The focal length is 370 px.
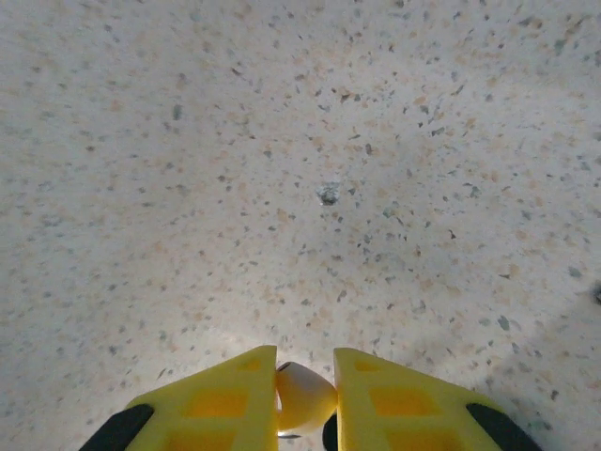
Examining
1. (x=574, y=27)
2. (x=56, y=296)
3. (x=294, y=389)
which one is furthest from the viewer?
(x=56, y=296)

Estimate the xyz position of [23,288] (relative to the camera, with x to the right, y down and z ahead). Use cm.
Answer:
(-12.6, 2.7, 16.5)

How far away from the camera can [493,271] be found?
0.393 feet

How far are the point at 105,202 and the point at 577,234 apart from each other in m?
0.169

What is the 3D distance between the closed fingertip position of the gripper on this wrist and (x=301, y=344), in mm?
46

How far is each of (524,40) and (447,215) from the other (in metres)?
0.056

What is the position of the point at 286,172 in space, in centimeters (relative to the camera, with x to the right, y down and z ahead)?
(-0.5, -2.0, 13.0)

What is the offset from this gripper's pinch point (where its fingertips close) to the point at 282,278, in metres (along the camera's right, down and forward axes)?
(-0.009, -0.016, 0.043)

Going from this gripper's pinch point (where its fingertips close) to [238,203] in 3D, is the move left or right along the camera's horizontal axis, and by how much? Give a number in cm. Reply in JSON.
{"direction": "left", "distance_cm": 2.5}

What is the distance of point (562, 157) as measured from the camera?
11.0 cm

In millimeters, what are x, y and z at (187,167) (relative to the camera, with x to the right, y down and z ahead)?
(-43, -23, 138)

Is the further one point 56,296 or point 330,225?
point 56,296

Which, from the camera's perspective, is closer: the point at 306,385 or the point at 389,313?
the point at 306,385

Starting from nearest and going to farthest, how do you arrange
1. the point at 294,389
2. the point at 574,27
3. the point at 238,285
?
the point at 294,389
the point at 574,27
the point at 238,285

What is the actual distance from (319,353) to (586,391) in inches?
3.49

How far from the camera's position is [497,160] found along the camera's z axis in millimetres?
115

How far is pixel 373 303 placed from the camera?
130 mm

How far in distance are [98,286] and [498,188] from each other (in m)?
0.159

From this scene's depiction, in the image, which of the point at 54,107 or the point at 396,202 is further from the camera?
the point at 54,107

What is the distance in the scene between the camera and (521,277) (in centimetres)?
11.8

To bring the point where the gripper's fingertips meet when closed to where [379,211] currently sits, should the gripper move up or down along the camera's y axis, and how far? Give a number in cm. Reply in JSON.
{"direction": "up", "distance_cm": 4.1}

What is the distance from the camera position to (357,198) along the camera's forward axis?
0.126 meters

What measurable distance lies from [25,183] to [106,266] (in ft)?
0.166

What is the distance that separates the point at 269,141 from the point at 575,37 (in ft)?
0.318

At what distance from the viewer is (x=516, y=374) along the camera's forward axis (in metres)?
0.123

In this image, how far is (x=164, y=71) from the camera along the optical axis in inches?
5.29

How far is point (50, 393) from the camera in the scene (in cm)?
17.1
